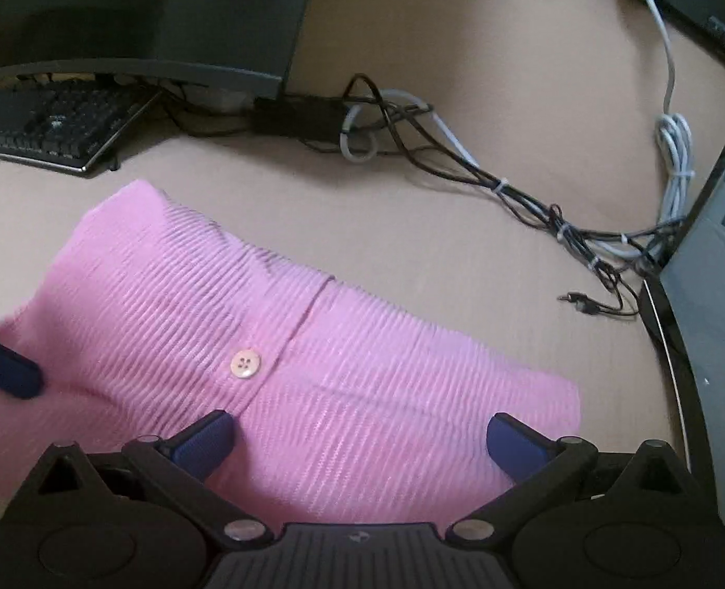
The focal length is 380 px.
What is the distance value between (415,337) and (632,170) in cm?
38.1

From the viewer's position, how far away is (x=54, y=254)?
0.21m

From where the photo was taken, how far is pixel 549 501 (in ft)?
0.20

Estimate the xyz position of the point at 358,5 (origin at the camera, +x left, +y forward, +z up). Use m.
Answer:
(0.005, 0.360, 0.336)

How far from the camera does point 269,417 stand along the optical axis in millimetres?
129

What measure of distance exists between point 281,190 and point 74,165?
0.682 feet

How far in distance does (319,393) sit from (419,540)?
3.31 inches

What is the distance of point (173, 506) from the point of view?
6.0 cm

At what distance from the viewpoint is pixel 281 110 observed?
41.8 cm

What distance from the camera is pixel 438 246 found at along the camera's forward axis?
31.3cm

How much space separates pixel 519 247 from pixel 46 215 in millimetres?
426

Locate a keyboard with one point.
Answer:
[37,127]

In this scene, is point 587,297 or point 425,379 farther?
point 587,297

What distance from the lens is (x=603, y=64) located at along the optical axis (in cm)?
30.3

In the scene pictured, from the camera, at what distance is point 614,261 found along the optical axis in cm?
36.3

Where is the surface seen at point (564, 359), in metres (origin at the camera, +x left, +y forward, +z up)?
(-0.142, 0.246, -0.044)

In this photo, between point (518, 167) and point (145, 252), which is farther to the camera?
point (518, 167)
